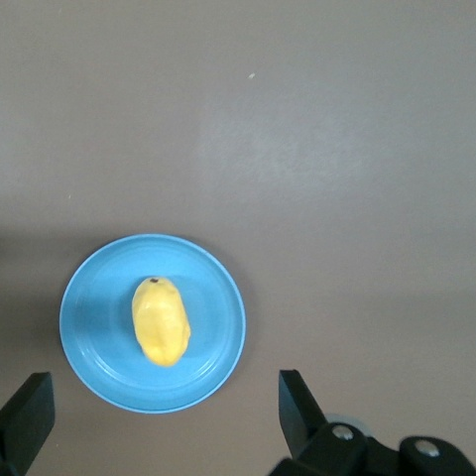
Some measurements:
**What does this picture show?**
A yellow, oval, potato-like object sits on a round blue plate on a plain greyish surface, with black gripper parts at the bottom edge.

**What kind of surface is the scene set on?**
A plain, smooth grey-beige surface

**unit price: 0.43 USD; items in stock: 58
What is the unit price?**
0.43 USD

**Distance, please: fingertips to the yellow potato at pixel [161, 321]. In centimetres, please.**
20.1

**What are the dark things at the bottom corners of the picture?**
Black gripper fingers

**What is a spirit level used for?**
It is used to check whether a surface is perfectly horizontal or vertical.

